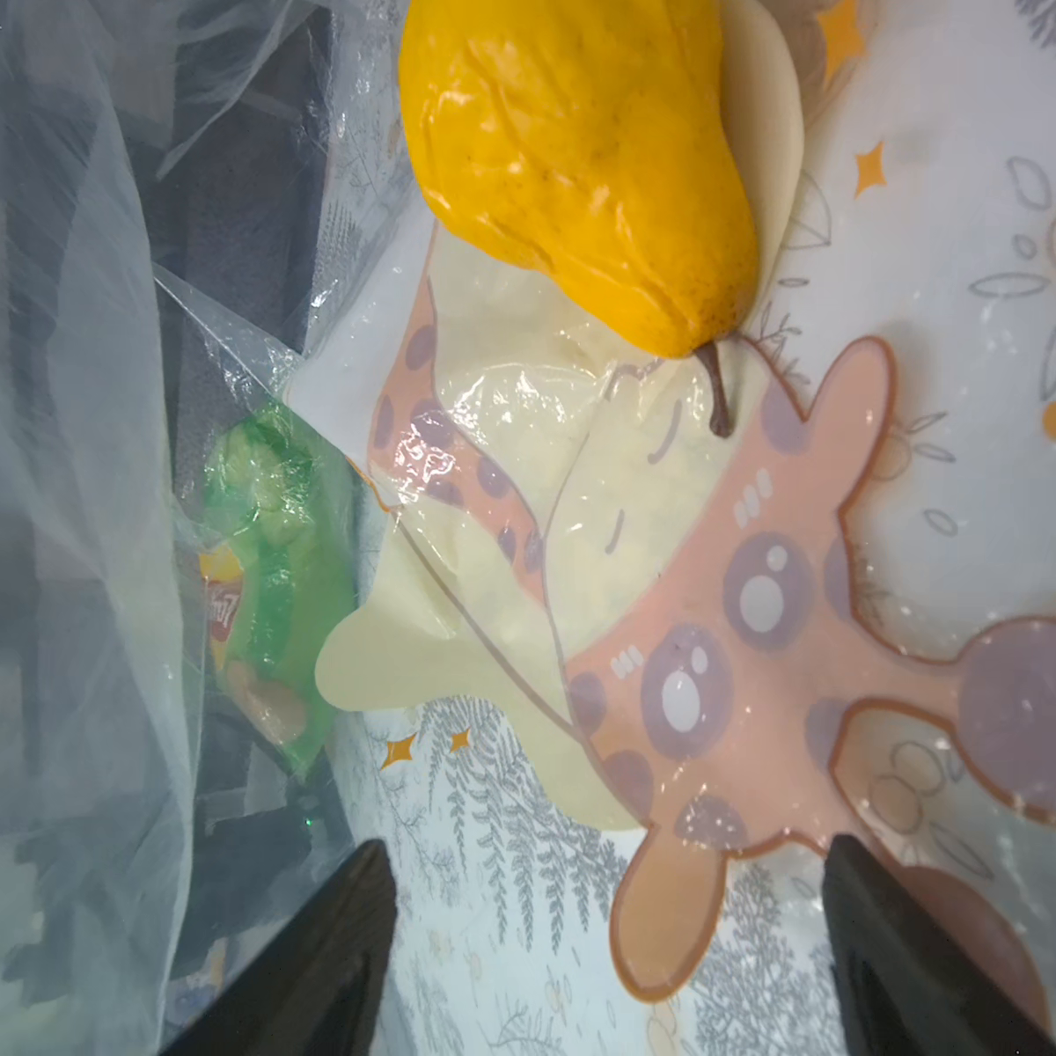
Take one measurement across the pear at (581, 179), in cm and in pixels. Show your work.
True size ≈ 6.9 cm
Edges: (417, 179), (742, 179)
Size in the image = 742 - 417 = 325 px
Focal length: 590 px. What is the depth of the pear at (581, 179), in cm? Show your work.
Depth = focal length · true size / size in the image = 590 · 6.9 / 325 = 12.5 cm
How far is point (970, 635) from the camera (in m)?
0.098
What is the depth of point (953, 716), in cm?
9.9
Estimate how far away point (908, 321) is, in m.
0.107
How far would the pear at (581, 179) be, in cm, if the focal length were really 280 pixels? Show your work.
Depth = focal length · true size / size in the image = 280 · 6.9 / 325 = 5.9 cm
